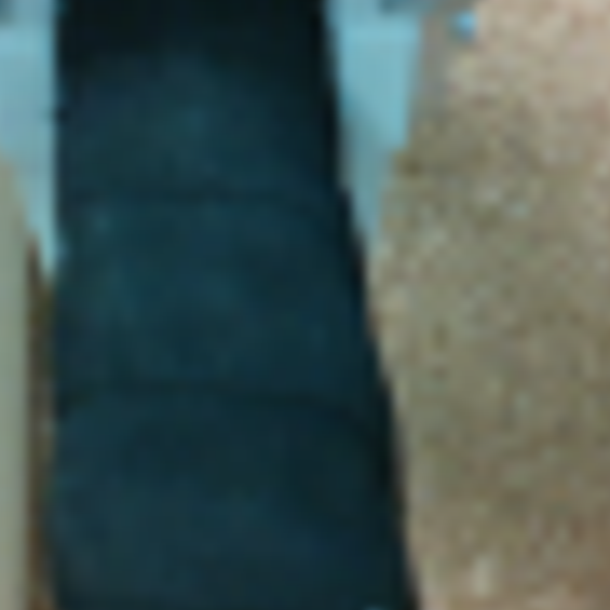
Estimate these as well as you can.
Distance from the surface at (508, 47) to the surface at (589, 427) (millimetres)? about 93 mm
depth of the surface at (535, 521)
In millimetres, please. about 271 mm
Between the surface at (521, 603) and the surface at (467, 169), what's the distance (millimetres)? about 95 mm
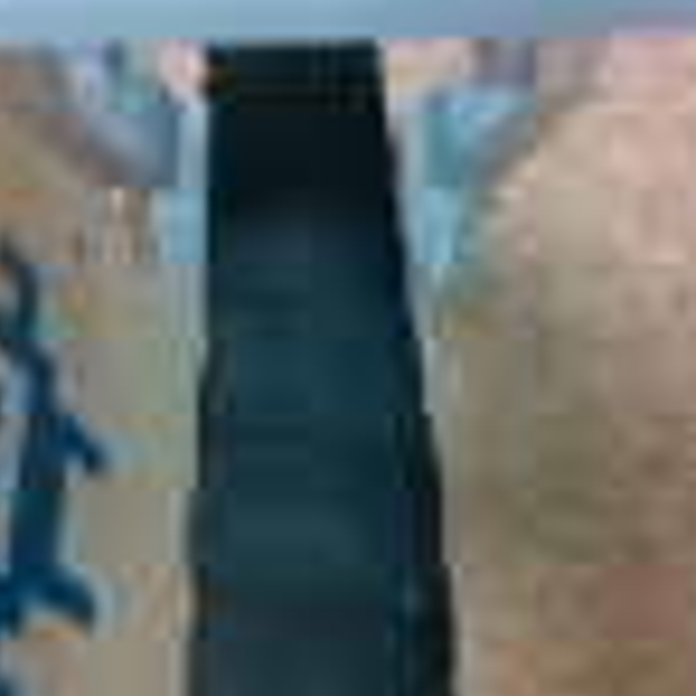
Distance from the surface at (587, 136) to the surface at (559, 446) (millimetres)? about 115 mm
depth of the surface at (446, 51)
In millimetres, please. about 352 mm
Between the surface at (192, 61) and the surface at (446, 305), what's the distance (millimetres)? about 128 mm
